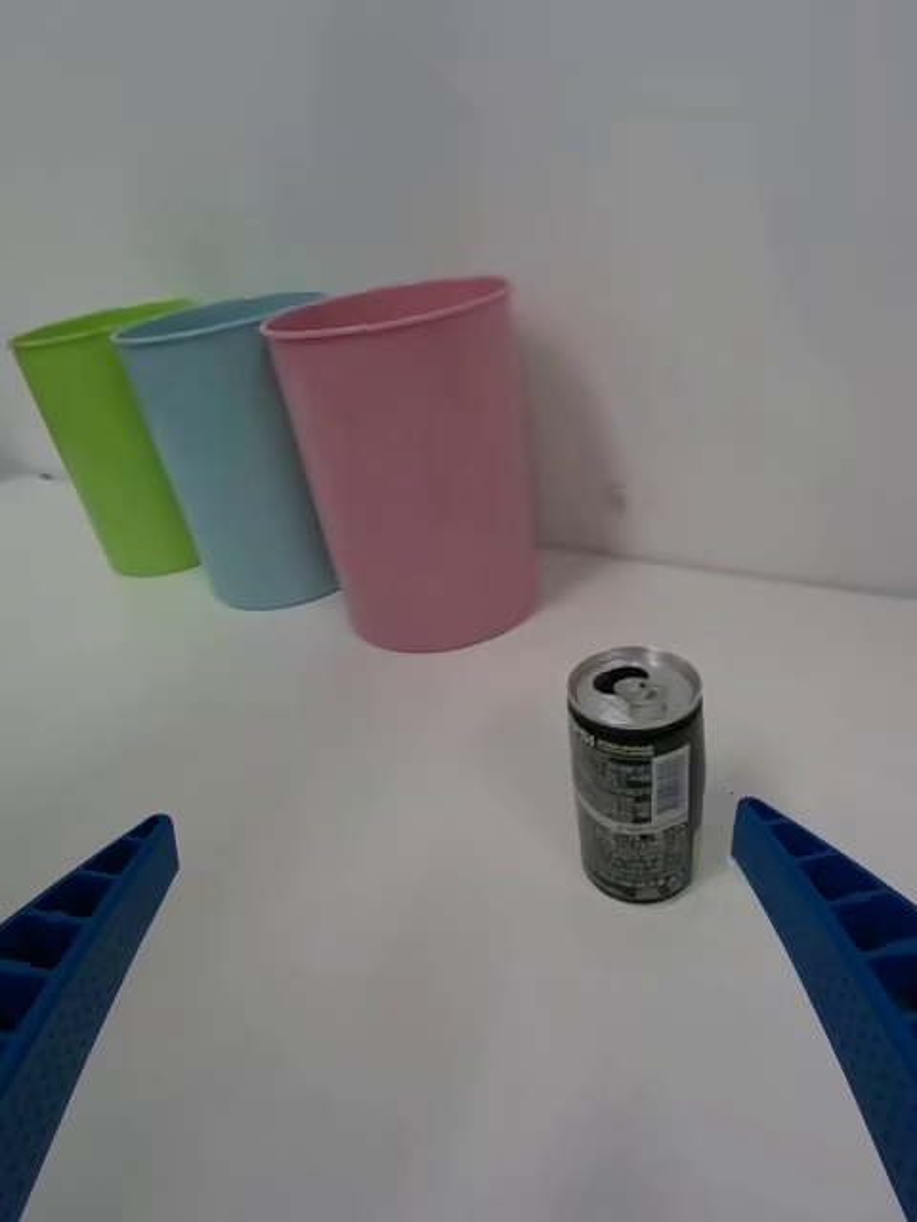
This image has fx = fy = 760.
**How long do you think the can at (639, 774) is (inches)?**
That's around 4.3 inches.

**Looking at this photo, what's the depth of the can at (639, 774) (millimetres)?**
Approximately 286 millimetres.

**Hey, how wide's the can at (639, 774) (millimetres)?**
I'd put it at 54 millimetres.

